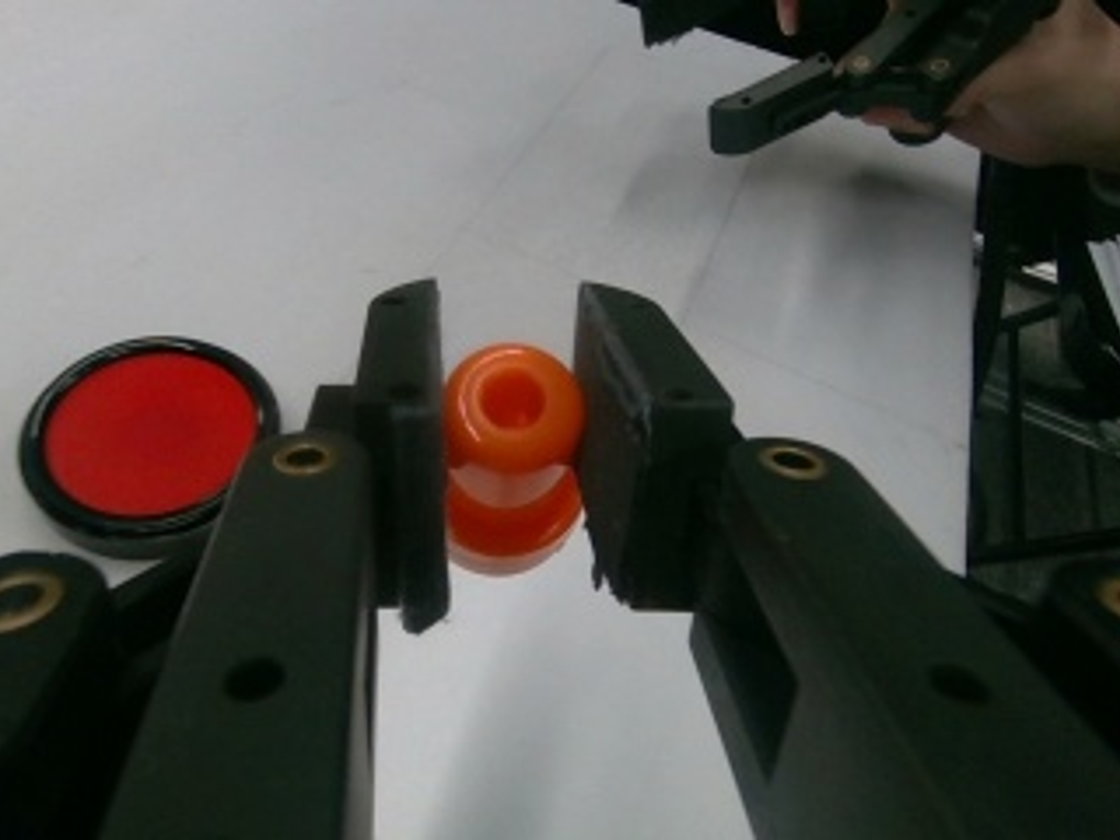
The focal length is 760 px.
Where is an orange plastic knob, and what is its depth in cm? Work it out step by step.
Position in the image: (512, 400)
Opposite edges: (514, 344), (514, 572)
Apparent size = 572 − 344 = 228 px
Real size ≈ 3.3 cm
Depth = focal length × real size ÷ apparent size = 760 × 3.3 ÷ 228 = 11.0 cm
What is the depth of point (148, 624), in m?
0.07
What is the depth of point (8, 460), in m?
0.21
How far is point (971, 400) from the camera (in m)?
0.28
